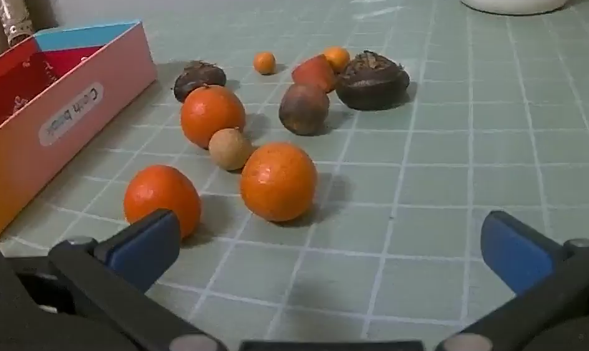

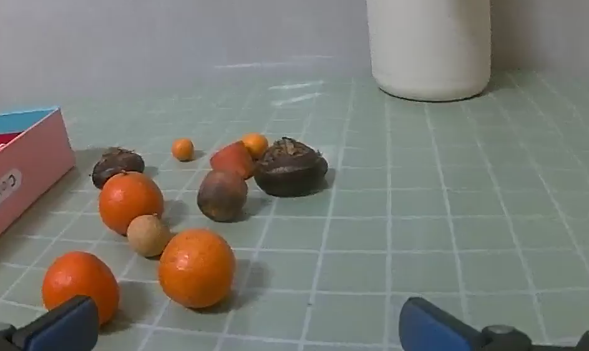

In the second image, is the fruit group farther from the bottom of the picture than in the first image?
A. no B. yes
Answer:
A. no
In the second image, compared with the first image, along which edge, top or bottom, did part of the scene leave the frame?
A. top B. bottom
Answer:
B. bottom
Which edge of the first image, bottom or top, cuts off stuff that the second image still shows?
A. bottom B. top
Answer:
B. top
